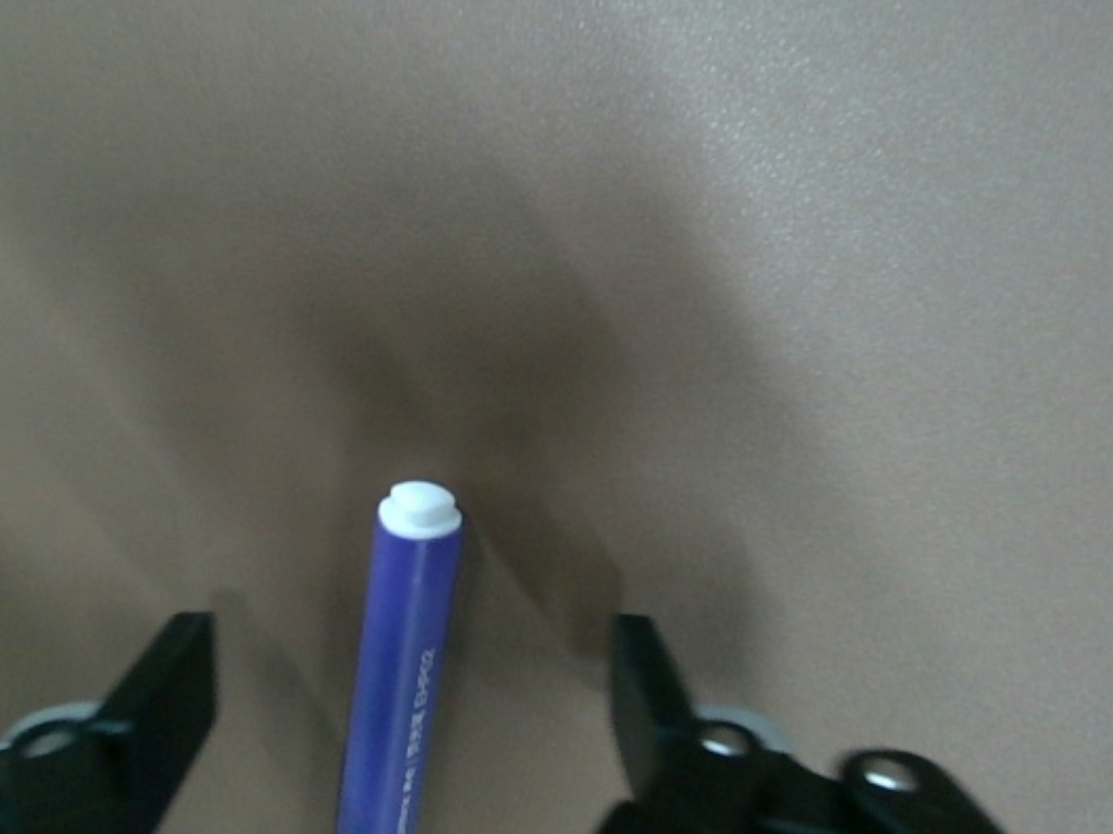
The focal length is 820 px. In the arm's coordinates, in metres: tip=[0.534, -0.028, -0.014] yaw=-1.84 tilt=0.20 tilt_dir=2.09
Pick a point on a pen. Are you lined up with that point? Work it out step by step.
Pen: at (408, 655)
Where the gripper would land: (411, 645)
Error right in the image ≈ 0.002 m
Error up in the image ≈ 0.008 m
Image right, in the arm's axes = (cos(yaw), sin(yaw)) = (cos(-1.84), sin(-1.84)) = (-0.266, -0.964)
Image up, in the arm's axes = (-sin(yaw), cos(yaw)) = (0.964, -0.266)
Move = error right · image right + error up · image up = 0.002 · (-0.266, -0.964) + 0.008 · (0.964, -0.266) = (0.007, -0.004) m
Target = tip + move = (0.534, -0.028) + (0.007, -0.004) = (0.541, -0.032) m
Length of the move = √(0.007² + (-0.004)²) = 0.008 m
Lined up (within 0.02 m)? 0.008 < 0.02, so yes
